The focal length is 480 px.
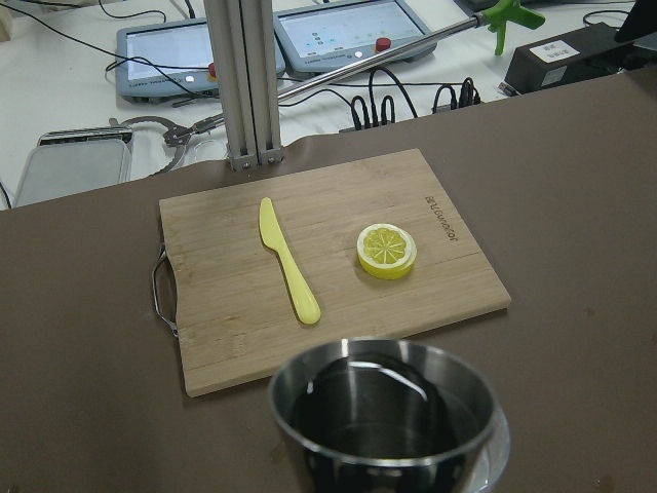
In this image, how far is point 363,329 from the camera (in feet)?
1.515

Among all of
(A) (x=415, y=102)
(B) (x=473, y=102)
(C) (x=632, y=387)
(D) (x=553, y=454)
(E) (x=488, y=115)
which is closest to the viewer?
(D) (x=553, y=454)

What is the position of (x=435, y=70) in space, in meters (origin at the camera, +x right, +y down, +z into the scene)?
(0.207, -0.348, 0.929)

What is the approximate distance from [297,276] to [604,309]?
0.323 meters

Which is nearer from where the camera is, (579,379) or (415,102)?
(579,379)

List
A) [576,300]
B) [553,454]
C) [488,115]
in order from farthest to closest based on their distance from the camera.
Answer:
[488,115], [576,300], [553,454]

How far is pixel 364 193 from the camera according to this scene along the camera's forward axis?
56.6 cm

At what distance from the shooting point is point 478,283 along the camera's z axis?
19.56 inches

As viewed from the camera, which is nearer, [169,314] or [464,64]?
[169,314]

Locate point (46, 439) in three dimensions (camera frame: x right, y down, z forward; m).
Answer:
(-0.244, 0.164, 0.410)

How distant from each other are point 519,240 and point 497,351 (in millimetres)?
149

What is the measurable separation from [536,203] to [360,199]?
218mm

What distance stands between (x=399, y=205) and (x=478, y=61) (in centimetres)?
55.7

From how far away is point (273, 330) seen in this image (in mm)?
458

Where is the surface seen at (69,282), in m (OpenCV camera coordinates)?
(-0.274, 0.036, 0.503)

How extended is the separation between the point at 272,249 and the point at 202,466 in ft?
0.714

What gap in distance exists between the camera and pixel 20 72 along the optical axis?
35.25 inches

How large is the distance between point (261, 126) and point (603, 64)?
2.330 feet

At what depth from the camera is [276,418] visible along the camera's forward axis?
248mm

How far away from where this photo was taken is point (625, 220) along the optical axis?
57.4cm

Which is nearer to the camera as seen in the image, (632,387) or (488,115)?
(632,387)

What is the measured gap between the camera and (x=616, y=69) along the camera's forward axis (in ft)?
3.019

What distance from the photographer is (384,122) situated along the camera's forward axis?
0.770 m
